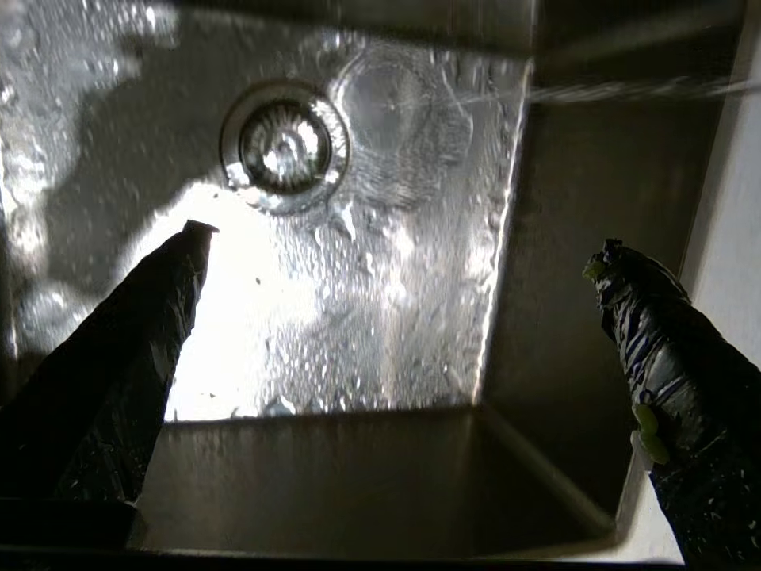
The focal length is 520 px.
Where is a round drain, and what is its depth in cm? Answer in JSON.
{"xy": [284, 147], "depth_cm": 48.5}
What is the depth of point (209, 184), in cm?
47.6
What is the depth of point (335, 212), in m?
0.507
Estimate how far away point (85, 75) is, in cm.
42.8
